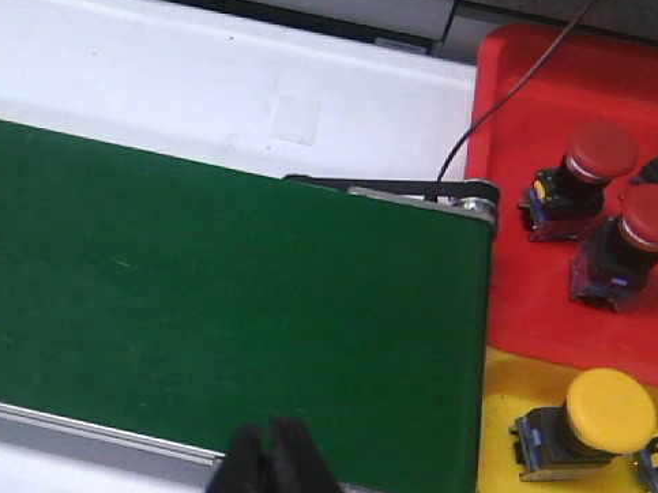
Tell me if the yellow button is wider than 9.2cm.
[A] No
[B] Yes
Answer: [A]
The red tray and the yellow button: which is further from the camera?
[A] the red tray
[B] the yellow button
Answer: [A]
